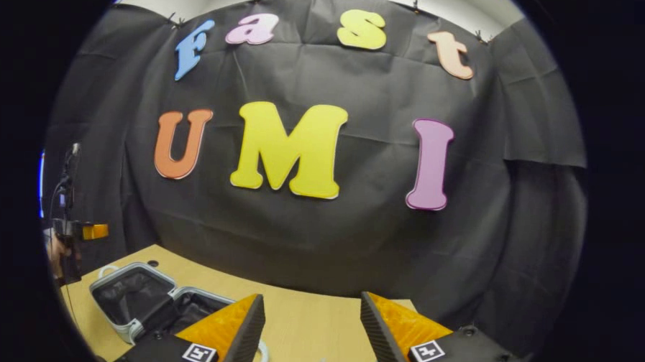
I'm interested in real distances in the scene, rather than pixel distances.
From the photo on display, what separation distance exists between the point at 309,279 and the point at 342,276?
0.116m

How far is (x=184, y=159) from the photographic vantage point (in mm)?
820

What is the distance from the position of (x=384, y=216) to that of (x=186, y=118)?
0.861 meters

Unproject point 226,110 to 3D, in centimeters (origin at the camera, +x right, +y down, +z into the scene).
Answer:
(-35.2, -31.1, 80.4)

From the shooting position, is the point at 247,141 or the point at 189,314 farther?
the point at 247,141

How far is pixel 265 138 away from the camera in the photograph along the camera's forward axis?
0.776 m

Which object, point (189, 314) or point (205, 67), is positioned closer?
point (189, 314)

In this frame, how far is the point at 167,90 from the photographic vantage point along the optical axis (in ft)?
2.747

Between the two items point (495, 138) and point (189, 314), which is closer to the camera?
point (189, 314)

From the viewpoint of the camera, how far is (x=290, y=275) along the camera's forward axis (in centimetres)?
75.4

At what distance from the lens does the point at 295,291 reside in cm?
73.4

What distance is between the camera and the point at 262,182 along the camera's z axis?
775 mm

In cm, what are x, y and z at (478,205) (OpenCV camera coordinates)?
(58.1, 7.7, 73.7)

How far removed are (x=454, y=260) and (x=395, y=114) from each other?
0.623 m

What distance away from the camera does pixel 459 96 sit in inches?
29.38

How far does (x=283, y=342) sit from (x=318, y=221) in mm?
430

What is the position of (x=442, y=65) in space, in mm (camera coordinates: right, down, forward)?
(484, -550, 759)

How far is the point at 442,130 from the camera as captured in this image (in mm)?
729

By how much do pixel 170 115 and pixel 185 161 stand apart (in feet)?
0.850

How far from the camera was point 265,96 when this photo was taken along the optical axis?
785mm

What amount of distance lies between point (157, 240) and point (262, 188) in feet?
1.944
